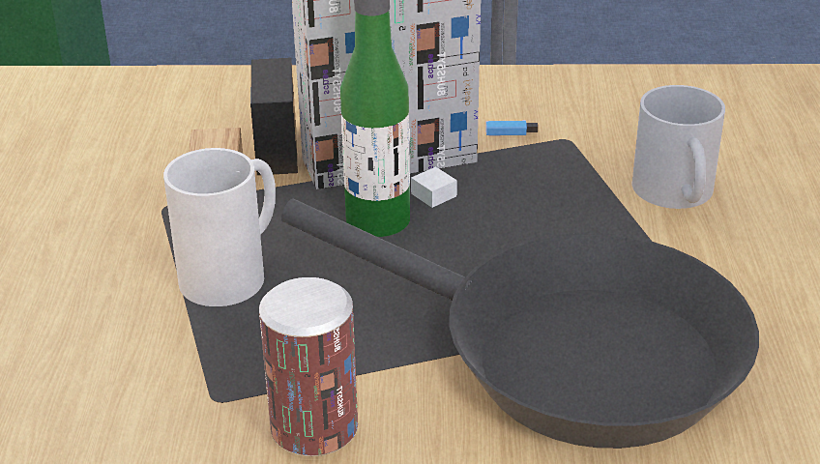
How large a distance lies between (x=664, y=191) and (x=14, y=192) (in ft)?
2.04

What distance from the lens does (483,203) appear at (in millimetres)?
1239

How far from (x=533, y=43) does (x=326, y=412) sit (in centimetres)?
245.7

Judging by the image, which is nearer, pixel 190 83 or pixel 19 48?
pixel 190 83

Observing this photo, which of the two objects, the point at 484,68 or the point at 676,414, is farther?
the point at 484,68

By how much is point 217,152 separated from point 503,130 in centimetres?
34.9

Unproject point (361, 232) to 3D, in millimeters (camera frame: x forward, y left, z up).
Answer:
(1091, 41, 0)

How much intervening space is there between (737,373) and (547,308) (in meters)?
0.18

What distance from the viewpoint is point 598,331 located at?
1073mm

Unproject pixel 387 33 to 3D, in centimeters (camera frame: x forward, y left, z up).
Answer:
(110.1, 1.9, 16.8)

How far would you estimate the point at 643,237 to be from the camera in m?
1.19

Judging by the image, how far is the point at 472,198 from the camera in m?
1.25

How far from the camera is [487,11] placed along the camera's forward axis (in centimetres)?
344.4

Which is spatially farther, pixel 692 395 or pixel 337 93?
pixel 337 93

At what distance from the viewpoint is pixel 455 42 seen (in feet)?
3.99

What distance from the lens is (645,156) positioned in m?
1.22

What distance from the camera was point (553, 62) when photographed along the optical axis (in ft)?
10.50

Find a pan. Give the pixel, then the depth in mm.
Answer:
(582, 330), 1075 mm

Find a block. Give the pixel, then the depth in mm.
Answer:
[433,187], 1230 mm
